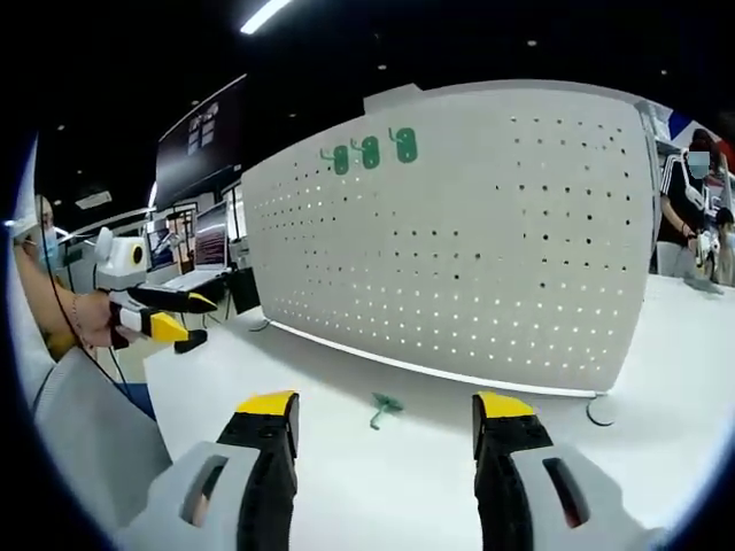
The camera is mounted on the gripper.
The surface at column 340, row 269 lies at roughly 0.375 m from the camera.
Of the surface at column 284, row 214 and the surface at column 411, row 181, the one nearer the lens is the surface at column 411, row 181.
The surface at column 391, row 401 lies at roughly 0.276 m from the camera.
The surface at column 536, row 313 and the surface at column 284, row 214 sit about 0.428 m from each other.
